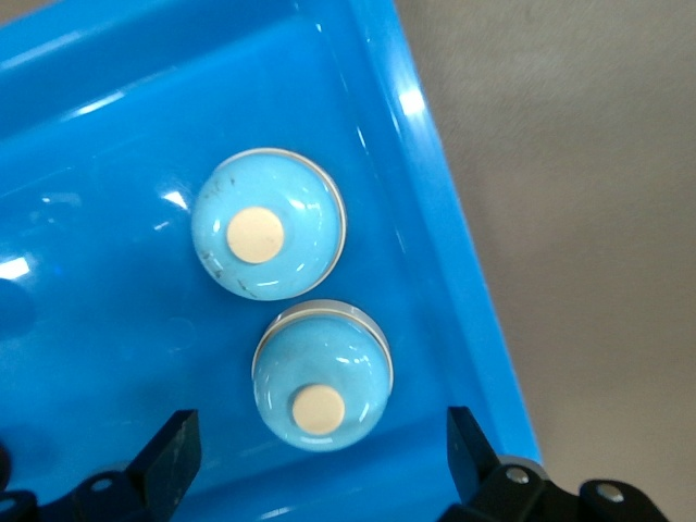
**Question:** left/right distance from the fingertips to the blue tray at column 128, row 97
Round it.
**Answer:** left by 0.08 m

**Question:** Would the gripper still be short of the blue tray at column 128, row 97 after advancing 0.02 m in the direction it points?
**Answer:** yes

